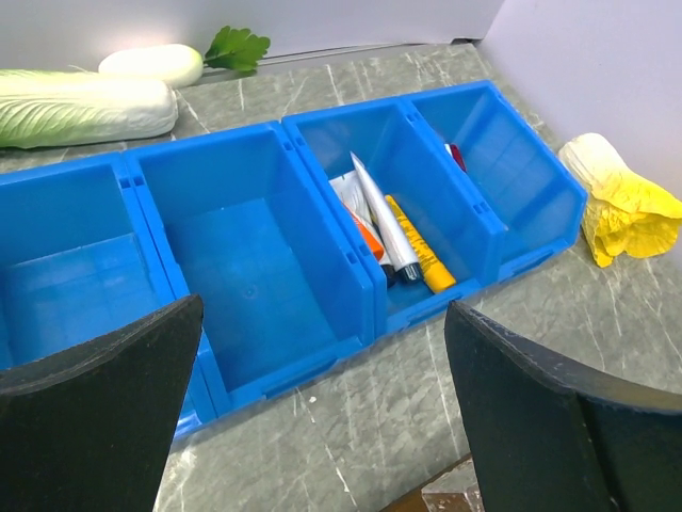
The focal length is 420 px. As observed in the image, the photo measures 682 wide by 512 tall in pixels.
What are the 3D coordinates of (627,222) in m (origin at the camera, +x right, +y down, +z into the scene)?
(0.368, -0.046, 0.529)

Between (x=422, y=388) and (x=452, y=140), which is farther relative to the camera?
(x=452, y=140)

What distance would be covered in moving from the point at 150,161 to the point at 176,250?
107 mm

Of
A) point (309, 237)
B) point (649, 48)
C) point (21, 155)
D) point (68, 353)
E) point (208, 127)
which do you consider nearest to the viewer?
point (68, 353)

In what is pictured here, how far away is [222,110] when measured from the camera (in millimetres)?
567

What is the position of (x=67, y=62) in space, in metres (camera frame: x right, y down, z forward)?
(-0.338, -0.243, 0.512)

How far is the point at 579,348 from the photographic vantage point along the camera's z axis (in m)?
0.513

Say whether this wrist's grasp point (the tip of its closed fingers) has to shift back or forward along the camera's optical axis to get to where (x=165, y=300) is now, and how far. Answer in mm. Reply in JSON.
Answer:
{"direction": "forward", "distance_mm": 161}

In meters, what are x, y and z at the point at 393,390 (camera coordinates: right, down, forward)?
(0.056, 0.137, 0.433)

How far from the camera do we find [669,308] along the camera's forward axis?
0.584 metres

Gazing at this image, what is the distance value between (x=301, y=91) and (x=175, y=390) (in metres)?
0.575

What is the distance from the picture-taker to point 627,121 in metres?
0.653

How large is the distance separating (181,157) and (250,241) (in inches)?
4.87

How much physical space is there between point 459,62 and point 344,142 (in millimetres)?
407

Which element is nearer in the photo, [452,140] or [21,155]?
[21,155]

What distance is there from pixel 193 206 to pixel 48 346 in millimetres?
191

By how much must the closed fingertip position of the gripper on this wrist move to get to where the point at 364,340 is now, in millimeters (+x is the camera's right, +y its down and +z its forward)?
(29, 58, 237)

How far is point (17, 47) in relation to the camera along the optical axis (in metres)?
0.472

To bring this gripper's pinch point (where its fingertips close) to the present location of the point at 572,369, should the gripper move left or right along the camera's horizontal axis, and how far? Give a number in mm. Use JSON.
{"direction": "right", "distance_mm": 54}

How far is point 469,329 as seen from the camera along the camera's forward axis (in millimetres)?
121

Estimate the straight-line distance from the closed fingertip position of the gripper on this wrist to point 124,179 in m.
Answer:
0.285

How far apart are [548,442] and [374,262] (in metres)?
0.296

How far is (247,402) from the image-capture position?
0.342m

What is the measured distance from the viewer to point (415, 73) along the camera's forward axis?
71.2 centimetres

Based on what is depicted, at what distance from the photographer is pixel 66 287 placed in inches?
15.91

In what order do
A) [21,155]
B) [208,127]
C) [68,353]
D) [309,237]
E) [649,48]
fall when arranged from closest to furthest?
[68,353] < [309,237] < [21,155] < [208,127] < [649,48]
